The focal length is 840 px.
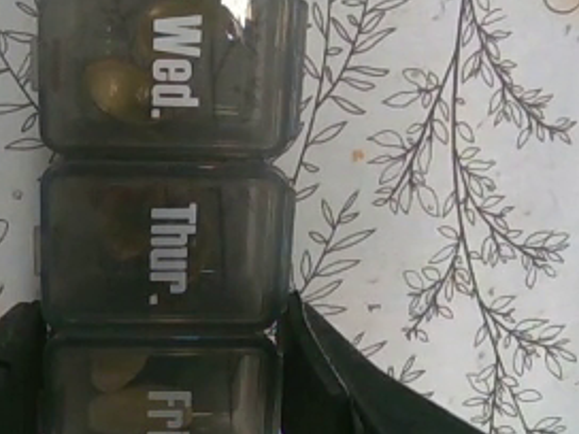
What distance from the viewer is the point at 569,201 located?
0.545 feet

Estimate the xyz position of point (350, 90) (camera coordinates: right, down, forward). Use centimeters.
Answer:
(1.0, -2.3, 15.2)

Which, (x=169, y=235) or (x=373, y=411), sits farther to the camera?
(x=169, y=235)

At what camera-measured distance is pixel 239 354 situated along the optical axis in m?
0.135

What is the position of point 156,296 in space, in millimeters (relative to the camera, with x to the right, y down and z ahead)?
(-21, 13, 130)

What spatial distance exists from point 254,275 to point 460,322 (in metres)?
0.053

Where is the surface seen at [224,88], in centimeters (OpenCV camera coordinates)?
(-1.0, -1.9, 12.5)

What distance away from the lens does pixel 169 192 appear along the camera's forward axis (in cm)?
12.7

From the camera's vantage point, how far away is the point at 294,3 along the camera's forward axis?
0.127 meters

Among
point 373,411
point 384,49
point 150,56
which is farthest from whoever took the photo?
point 384,49

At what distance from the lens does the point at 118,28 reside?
0.394 feet

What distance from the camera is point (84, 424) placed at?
0.132 meters

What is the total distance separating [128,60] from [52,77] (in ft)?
0.039

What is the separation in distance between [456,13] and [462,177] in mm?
30

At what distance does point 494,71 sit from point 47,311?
0.090m

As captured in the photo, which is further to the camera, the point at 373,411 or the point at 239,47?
the point at 239,47

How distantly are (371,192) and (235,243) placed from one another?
1.44 inches

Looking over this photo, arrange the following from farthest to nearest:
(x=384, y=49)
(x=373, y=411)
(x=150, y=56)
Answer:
1. (x=384, y=49)
2. (x=150, y=56)
3. (x=373, y=411)

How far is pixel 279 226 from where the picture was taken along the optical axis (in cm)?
13.5

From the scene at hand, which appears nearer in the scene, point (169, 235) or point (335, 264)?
point (169, 235)

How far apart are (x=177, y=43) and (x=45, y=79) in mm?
20

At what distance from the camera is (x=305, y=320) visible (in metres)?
0.133

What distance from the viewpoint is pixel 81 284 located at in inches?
5.02
